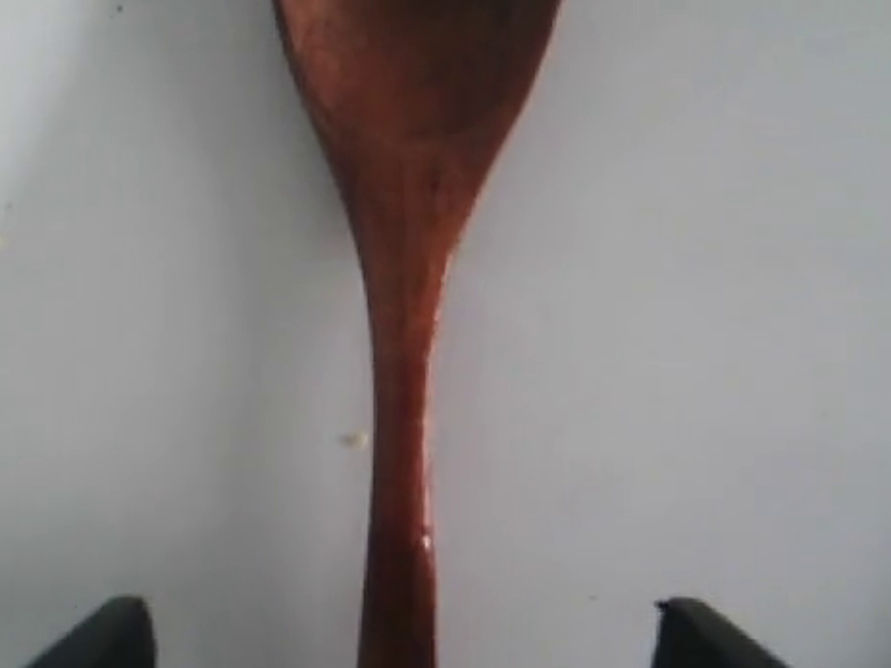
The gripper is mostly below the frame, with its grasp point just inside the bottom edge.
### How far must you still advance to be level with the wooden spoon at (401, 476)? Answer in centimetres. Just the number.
2.6

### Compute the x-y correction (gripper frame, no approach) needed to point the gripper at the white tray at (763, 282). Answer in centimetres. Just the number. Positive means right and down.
(+5.4, -4.0)

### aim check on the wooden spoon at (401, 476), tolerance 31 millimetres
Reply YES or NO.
YES

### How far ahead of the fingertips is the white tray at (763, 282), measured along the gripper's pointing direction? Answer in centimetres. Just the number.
4.0

